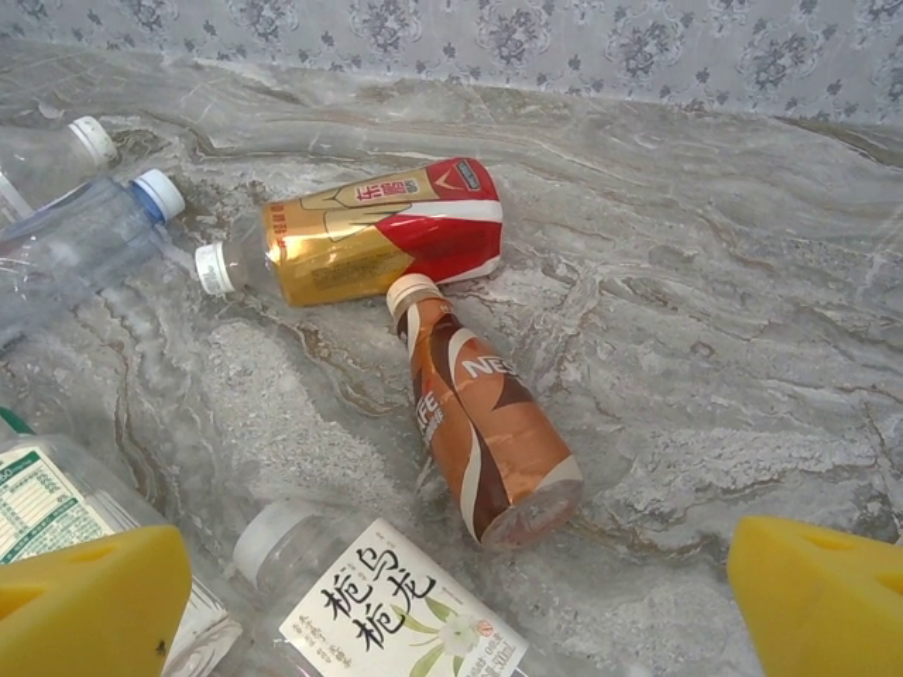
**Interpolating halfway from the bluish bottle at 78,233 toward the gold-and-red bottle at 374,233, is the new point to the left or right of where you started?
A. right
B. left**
A

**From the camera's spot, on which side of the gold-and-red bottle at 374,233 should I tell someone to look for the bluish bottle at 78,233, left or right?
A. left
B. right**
A

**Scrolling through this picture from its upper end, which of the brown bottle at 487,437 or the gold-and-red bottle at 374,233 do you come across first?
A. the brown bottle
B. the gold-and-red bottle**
B

